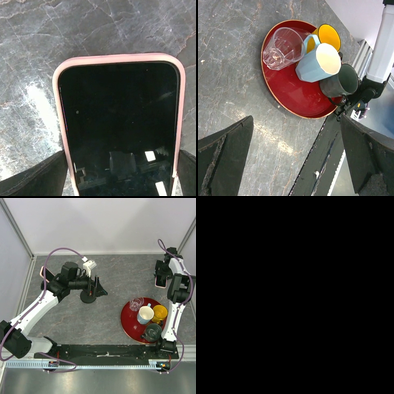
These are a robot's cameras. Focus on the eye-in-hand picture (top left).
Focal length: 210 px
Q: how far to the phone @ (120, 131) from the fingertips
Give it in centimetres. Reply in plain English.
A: From the end effector fingertips to the phone @ (120, 131) it is 2.3 cm.
